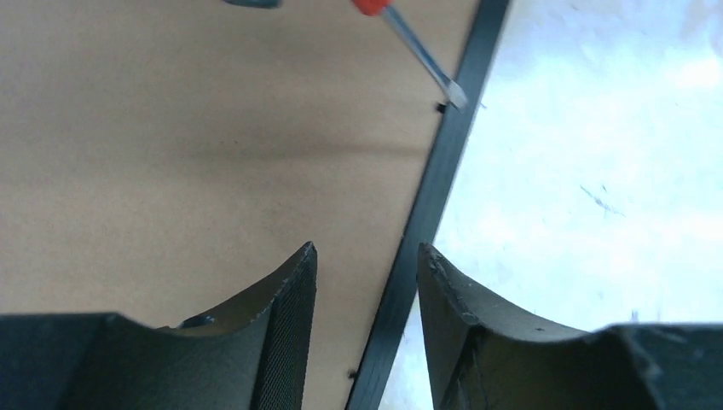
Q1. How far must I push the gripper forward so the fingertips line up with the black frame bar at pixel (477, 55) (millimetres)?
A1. About 107 mm.

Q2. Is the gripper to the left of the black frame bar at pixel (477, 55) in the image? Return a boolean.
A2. True

